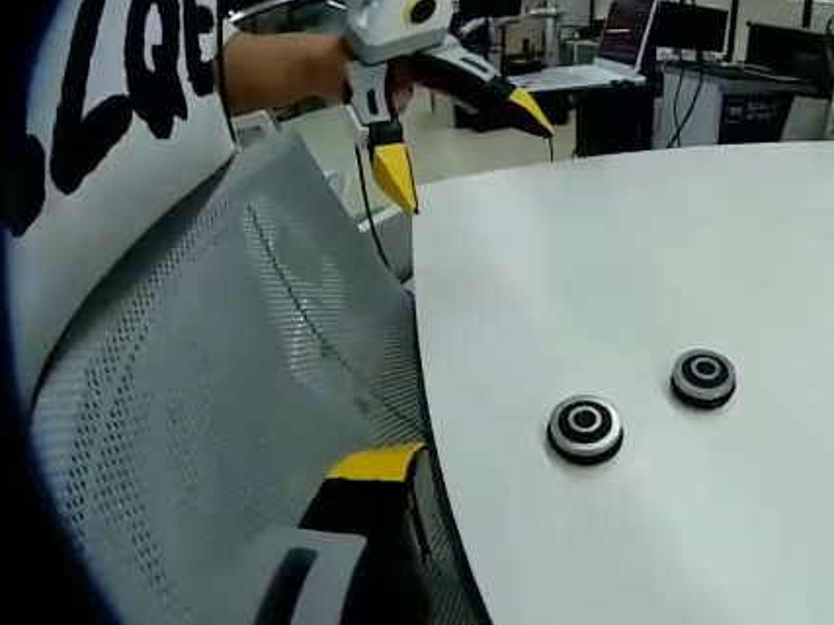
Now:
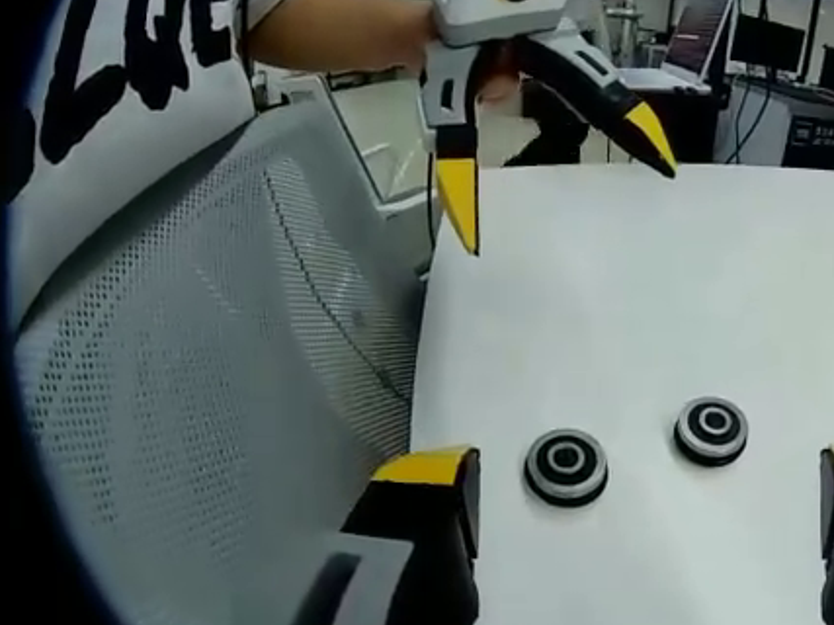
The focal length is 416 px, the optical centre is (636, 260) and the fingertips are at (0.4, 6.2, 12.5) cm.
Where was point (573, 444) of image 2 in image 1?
[589, 407]
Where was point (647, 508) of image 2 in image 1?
[657, 455]
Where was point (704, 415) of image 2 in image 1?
[695, 364]
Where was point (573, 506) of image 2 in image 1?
[595, 462]
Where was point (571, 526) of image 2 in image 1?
[596, 481]
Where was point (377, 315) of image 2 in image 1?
[373, 329]
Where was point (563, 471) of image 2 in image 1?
[584, 431]
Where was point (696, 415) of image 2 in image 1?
[688, 365]
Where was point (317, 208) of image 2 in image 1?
[301, 234]
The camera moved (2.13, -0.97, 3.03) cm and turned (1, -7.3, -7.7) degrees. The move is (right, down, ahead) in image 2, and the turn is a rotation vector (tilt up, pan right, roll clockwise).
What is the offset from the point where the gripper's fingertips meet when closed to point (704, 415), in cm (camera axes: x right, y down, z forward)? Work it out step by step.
In image 1: (695, 364)
Lens distortion: too large to triangulate
Depth by eye ≈ 22.7 cm
Right of the camera ≈ 3.9 cm
Down from the camera ≈ 9.0 cm
Offset = (right, down, depth) - fingertips = (3.9, 9.0, 22.7) - (0.4, 6.2, 12.5) = (3.5, 2.8, 10.2) cm
Between the fingers? no
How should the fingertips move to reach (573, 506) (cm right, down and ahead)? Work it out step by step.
In image 1: (595, 462)
Lens distortion: large, but it has little effect on this depth
With the camera's turn undone = (595, 462) rotated by (-1, 7.3, 7.7) degrees = (621, 465)
Shift in x = 621 - 573 = 48 px
Pixels from centre = 621 - 636 = -15 px
Depth = (focal length * move right - pixels from centre * move ahead) / shift = (416 * 2.13 - (-15) * 3.03) / 48 = (886.08 - (-45.45)) / 48 = 931.53 / 48 = 19.4 cm
Right of the camera ≈ -3.4 cm
Down from the camera ≈ 13.2 cm
Offset = (right, down, depth) - fingertips = (-3.4, 13.2, 19.4) - (0.4, 6.2, 12.5) = (-3.8, 7.0, 6.9) cm
Between the fingers? no
